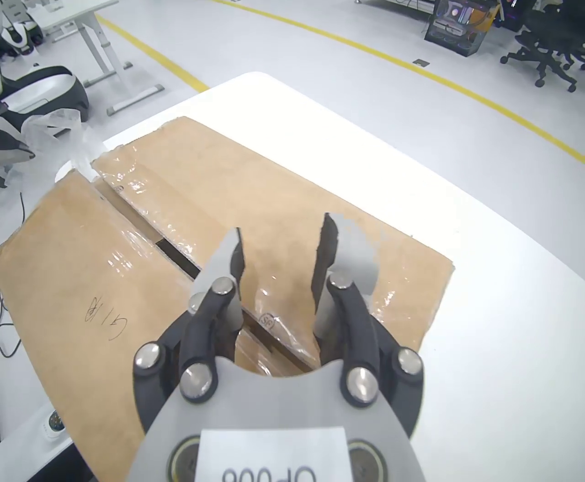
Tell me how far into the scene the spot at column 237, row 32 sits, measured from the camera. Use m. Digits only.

2.23

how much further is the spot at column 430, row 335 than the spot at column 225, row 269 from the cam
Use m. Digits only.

0.18

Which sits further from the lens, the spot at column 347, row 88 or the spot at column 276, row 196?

spot at column 347, row 88

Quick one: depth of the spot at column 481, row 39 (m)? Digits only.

1.75

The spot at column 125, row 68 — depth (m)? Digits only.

2.00

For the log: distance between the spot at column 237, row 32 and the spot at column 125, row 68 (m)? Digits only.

1.20

